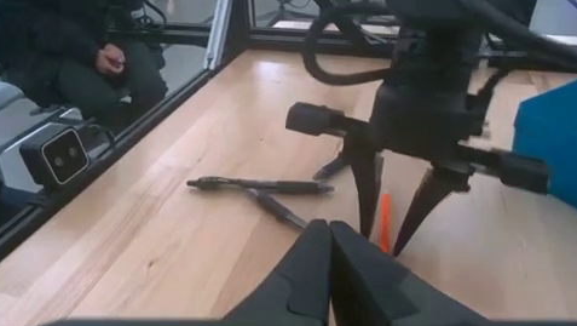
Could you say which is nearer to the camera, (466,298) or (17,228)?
(466,298)

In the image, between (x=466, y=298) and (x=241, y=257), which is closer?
(x=466, y=298)

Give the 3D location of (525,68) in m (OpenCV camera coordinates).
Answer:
(0.362, -0.144, 0.593)

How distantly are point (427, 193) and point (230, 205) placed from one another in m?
0.17

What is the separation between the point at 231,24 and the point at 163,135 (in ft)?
1.00

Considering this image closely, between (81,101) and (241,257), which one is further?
(81,101)

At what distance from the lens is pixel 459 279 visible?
11.16 inches

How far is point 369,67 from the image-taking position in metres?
0.63

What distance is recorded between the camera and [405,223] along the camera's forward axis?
0.30 metres

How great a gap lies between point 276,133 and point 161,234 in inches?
7.48

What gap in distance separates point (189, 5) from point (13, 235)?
11.186 ft

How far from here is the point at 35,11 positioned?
1.40 m

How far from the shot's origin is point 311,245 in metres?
0.08

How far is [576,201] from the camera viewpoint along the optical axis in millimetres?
338

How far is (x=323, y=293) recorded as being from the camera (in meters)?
0.06

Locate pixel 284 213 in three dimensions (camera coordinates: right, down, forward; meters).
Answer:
(-0.003, 0.045, 0.344)

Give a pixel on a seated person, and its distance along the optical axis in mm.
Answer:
(67, 45), 1399 mm

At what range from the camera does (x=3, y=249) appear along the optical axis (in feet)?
1.08
